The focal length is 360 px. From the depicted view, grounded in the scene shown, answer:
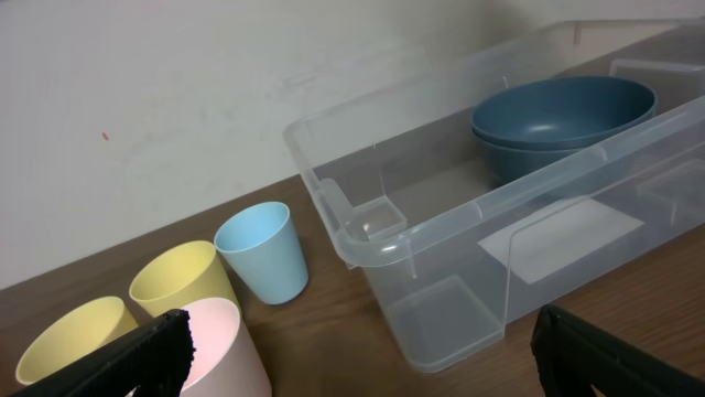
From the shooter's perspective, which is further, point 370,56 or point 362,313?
point 370,56

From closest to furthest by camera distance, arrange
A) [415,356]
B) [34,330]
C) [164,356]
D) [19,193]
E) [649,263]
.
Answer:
[164,356] < [415,356] < [649,263] < [34,330] < [19,193]

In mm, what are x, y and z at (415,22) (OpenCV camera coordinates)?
(96, -280, 564)

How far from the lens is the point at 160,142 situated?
1.786 feet

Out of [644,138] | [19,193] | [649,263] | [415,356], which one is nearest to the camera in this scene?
[644,138]

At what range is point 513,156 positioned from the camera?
1.125 ft

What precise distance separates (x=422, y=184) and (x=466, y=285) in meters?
0.261

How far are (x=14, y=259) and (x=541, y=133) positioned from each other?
31.59 inches

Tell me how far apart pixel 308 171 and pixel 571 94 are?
341 millimetres

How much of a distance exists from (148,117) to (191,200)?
144 mm

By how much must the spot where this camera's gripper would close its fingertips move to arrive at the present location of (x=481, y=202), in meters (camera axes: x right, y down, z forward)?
(0.067, -0.032, 0.091)

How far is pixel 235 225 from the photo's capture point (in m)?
0.363

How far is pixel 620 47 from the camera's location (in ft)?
1.276

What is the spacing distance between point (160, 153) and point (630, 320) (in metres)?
0.601

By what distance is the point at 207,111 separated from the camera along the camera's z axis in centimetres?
54.3

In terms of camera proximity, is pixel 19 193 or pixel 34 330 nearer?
pixel 34 330

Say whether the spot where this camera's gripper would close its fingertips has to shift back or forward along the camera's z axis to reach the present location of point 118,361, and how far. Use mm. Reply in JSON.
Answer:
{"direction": "back", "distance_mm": 27}

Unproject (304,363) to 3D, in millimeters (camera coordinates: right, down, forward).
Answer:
(-42, 136, 297)

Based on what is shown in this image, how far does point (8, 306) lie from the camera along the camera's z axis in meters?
0.520

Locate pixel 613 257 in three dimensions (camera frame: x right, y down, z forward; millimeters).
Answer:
(200, 45, 274)

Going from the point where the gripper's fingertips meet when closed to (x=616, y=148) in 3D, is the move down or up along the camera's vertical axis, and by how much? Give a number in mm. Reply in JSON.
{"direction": "up", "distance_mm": 62}

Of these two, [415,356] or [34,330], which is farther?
[34,330]

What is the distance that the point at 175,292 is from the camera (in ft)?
0.939

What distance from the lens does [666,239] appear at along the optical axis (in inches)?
11.42

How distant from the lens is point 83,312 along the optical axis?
11.92 inches

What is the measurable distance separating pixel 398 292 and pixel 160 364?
146 millimetres

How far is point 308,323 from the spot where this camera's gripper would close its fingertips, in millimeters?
254
